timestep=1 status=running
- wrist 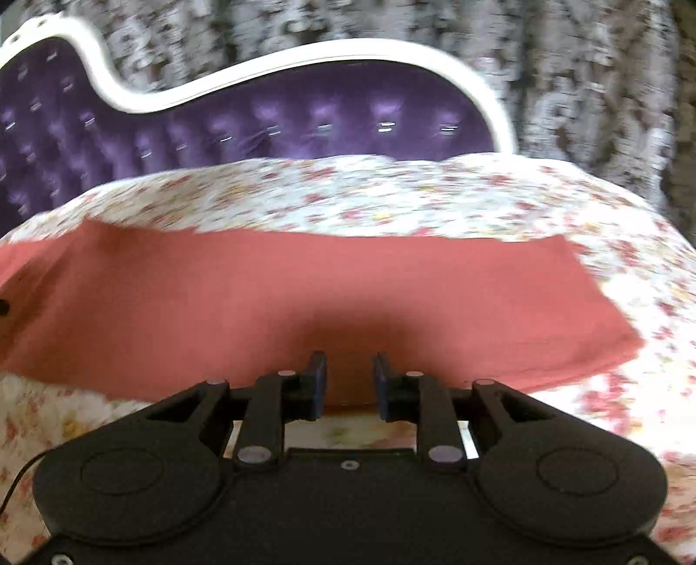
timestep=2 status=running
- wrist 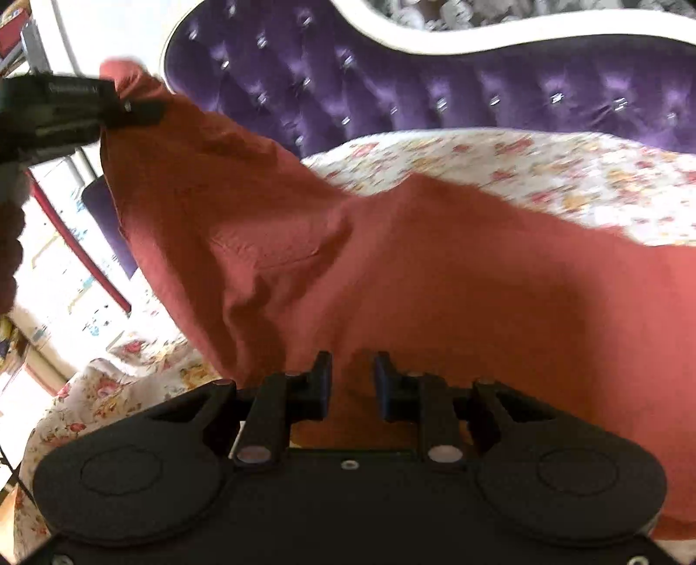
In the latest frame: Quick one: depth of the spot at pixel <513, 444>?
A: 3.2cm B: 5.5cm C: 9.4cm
B: 5.5cm
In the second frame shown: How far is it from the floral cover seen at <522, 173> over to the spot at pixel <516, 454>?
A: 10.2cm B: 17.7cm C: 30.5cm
C: 30.5cm
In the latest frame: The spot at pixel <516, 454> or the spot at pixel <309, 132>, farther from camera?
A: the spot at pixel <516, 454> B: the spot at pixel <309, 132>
B: the spot at pixel <309, 132>
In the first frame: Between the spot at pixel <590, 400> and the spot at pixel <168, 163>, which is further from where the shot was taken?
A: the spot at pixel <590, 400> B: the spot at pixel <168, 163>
B: the spot at pixel <168, 163>
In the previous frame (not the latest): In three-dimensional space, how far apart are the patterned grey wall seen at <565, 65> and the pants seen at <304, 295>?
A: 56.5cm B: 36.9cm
A: 56.5cm
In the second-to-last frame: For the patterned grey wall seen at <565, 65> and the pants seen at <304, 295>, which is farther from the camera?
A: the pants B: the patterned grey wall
B: the patterned grey wall
